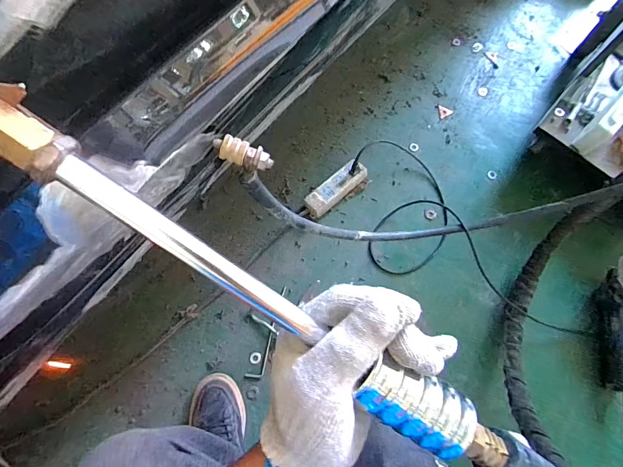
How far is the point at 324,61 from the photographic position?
443 millimetres

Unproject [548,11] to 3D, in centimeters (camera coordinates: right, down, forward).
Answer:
(75.6, -70.7, 112.5)

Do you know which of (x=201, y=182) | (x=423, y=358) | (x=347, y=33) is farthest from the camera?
(x=347, y=33)

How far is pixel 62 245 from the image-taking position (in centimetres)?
27.8

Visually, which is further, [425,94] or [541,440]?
[425,94]

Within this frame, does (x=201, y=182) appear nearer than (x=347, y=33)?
Yes

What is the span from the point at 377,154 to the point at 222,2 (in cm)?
73.4

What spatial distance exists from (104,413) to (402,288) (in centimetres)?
68.6

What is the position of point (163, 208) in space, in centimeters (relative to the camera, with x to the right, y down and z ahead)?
(-14.3, -2.5, 35.7)

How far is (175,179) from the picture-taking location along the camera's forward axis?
0.337 m

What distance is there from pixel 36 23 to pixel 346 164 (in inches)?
30.07

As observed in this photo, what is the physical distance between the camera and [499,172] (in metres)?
0.942

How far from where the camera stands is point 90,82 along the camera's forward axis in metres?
0.228

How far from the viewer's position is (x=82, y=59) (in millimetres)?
214

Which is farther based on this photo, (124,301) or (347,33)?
(124,301)

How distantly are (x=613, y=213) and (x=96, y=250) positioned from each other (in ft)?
4.095

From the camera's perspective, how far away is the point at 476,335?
0.826 m

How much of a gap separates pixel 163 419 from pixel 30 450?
0.230 metres

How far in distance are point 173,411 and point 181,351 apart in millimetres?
120

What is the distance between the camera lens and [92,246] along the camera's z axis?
305 mm

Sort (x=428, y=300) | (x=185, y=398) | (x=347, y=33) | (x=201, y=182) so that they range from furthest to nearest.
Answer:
1. (x=428, y=300)
2. (x=185, y=398)
3. (x=347, y=33)
4. (x=201, y=182)

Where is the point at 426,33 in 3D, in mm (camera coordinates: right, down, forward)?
(349, -603, 1074)

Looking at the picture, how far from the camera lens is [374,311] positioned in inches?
7.80
